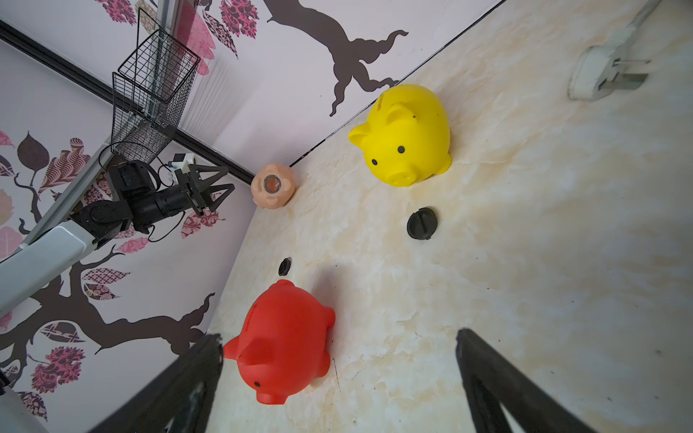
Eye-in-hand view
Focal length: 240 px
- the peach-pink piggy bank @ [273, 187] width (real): 113mm.
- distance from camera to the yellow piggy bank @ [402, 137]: 254mm.
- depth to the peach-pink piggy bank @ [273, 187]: 639mm.
